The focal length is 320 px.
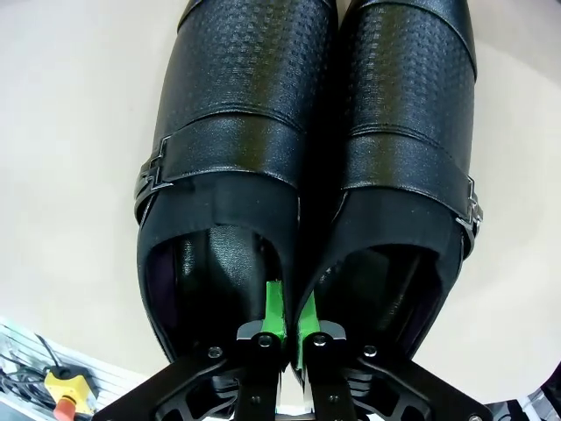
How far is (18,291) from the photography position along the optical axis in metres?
0.232

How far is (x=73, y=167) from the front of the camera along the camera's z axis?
7.52 inches

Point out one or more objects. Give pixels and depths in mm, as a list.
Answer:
- glossy black buckled leather shoes [246,132]: 101 mm

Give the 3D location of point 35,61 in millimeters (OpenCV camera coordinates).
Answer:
(-182, -115, 164)

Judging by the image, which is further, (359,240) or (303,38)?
(303,38)

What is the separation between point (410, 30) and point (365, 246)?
9.7 centimetres

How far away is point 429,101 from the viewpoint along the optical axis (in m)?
0.110

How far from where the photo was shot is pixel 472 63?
13.1cm

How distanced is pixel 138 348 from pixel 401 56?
28.4 cm

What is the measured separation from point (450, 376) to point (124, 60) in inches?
14.88

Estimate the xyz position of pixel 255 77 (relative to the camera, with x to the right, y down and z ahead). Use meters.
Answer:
(-0.009, -0.051, 0.108)

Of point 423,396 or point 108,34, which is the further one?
point 108,34

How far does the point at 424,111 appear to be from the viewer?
0.358ft

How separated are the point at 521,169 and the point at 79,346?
1.353 feet

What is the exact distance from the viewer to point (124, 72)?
17.0cm

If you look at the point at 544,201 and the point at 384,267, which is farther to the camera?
the point at 544,201

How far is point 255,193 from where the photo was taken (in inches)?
3.83

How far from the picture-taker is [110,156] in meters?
0.189
